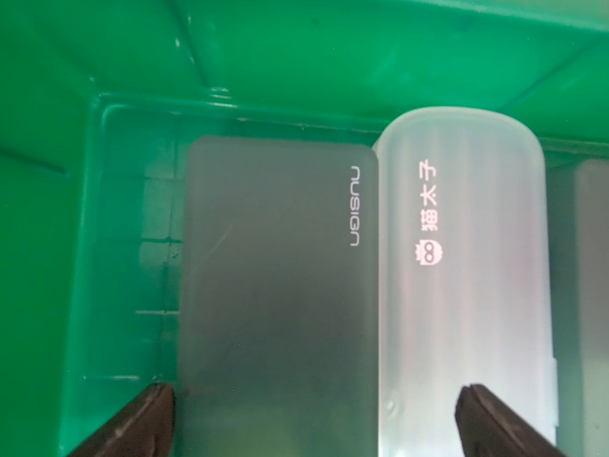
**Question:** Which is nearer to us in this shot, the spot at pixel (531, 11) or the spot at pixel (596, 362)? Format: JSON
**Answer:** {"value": "spot at pixel (531, 11)"}

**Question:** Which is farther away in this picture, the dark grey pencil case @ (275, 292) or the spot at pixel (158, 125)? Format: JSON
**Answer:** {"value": "spot at pixel (158, 125)"}

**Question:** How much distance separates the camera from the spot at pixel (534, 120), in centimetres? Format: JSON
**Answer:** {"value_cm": 12.6}

